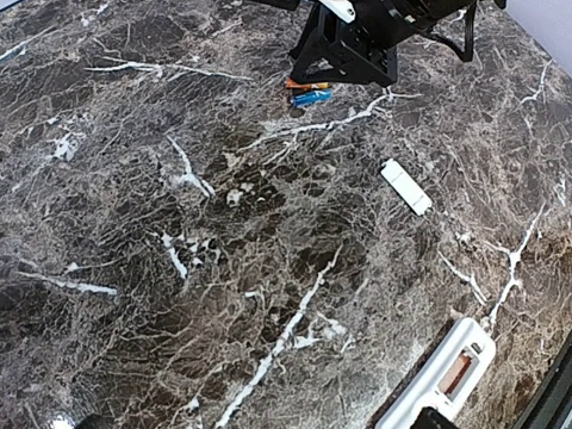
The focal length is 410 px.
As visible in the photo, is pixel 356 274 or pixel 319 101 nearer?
pixel 356 274

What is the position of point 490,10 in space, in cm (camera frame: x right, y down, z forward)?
(35.1, -34.3, 57.6)

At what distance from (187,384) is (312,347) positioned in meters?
0.10

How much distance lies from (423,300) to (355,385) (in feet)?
0.32

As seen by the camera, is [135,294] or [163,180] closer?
[135,294]

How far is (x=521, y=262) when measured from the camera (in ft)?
1.25

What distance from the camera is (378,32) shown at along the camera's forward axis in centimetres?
29.0

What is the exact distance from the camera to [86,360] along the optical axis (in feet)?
0.86

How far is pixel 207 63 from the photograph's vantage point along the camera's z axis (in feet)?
1.28

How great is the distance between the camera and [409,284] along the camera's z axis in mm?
343

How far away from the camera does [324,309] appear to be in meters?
0.32

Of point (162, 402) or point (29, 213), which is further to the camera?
point (29, 213)

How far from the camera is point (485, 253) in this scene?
0.38 metres

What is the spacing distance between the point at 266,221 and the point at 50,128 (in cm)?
21.7

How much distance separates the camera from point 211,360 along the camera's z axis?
0.931ft

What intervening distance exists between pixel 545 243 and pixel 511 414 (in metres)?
0.19

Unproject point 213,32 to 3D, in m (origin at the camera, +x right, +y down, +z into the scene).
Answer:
(-0.076, -0.198, 0.410)

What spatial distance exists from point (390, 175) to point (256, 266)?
0.16m

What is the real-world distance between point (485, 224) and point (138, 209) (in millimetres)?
333

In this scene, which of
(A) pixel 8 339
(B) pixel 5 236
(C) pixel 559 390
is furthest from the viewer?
(C) pixel 559 390

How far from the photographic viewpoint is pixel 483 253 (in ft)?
1.23

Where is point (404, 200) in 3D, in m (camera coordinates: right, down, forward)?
(0.112, -0.013, 0.375)

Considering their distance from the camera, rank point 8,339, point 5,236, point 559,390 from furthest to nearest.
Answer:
1. point 559,390
2. point 5,236
3. point 8,339
